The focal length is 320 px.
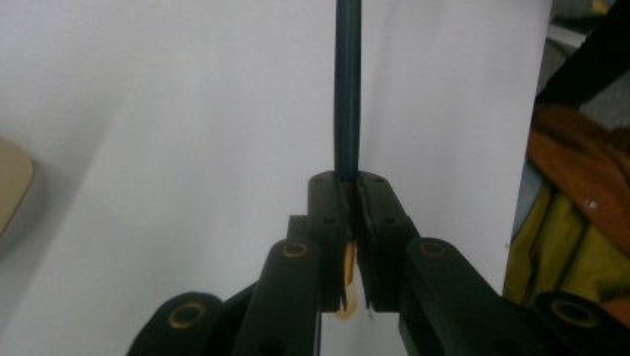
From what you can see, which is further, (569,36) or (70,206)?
(569,36)

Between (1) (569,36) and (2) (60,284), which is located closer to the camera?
(2) (60,284)

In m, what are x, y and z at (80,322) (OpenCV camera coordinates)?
(-0.133, 0.082, 0.181)

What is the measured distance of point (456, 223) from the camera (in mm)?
219

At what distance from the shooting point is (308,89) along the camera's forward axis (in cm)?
23.6

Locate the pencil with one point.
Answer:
(346,89)

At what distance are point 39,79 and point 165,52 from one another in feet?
0.28

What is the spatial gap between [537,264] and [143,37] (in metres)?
0.37

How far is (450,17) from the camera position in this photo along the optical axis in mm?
267

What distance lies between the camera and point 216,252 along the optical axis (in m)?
0.20

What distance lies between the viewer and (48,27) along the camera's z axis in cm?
22.8

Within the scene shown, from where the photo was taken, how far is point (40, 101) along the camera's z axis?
0.700ft

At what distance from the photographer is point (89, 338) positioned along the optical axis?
0.18 meters

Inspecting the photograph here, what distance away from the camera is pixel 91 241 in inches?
7.61

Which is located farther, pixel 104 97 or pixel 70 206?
pixel 104 97

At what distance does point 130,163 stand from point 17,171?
0.06 metres

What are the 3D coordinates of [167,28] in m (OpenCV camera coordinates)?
(-0.110, -0.111, 0.238)

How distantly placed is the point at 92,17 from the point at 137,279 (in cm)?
19.3
